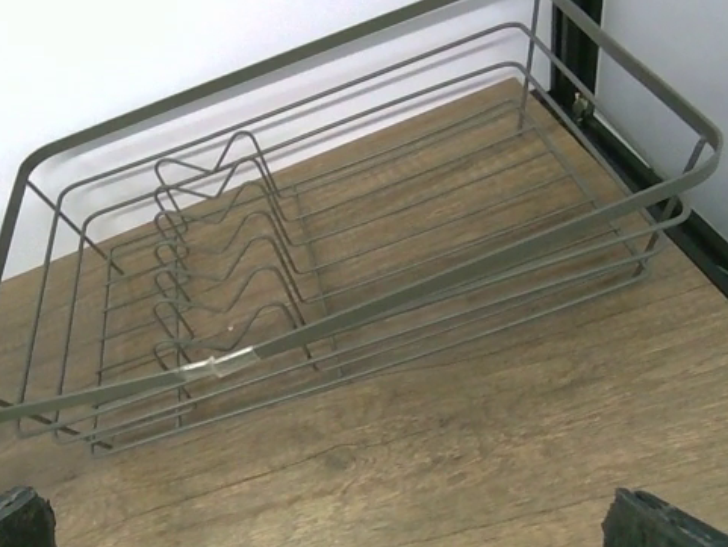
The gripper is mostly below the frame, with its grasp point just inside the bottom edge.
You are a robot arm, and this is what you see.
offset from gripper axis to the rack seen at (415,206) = right 69 mm, then down 51 mm
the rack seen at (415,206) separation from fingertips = 397 mm
